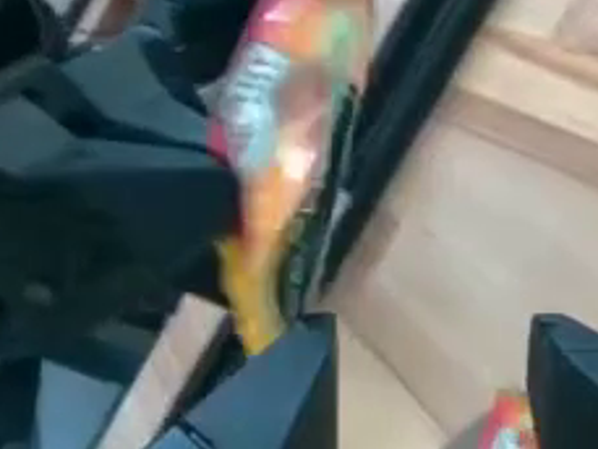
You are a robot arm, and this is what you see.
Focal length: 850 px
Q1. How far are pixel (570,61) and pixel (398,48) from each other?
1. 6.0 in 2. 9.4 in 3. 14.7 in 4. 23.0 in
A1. 1

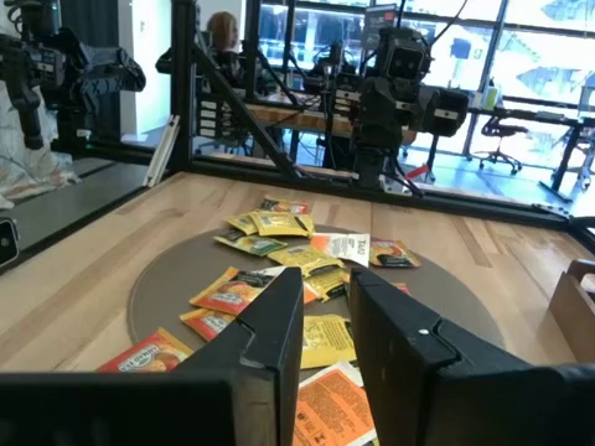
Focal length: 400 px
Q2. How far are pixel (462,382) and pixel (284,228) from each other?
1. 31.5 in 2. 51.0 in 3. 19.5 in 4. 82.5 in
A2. 3

